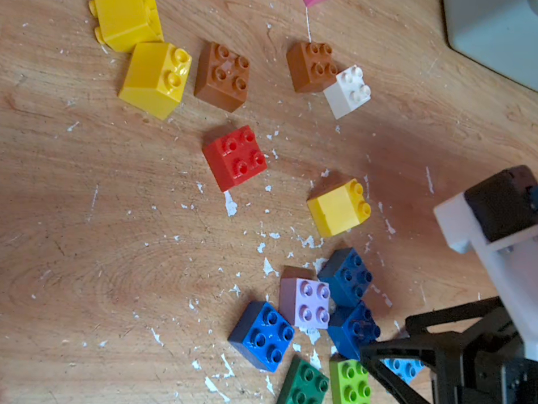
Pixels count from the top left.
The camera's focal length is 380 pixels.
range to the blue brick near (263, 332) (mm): 251
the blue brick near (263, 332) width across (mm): 38
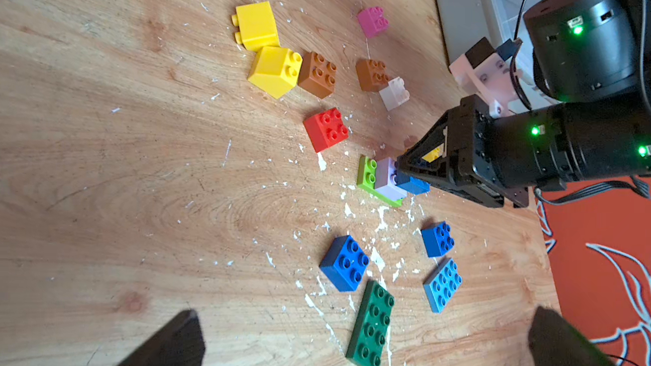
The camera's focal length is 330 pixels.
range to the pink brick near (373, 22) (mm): 437
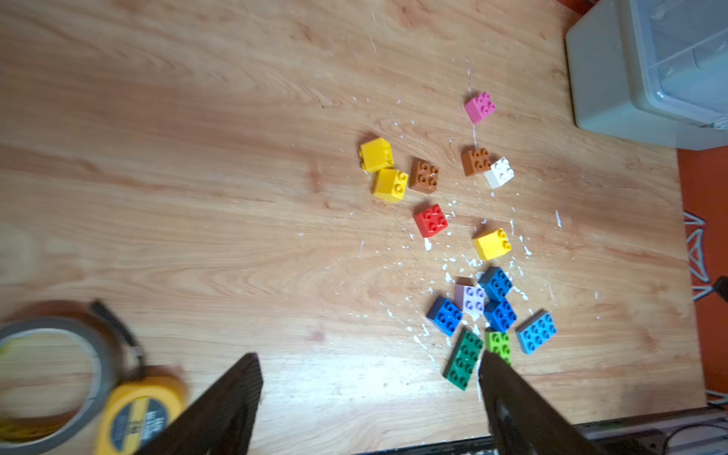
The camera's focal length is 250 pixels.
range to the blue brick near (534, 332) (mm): 367
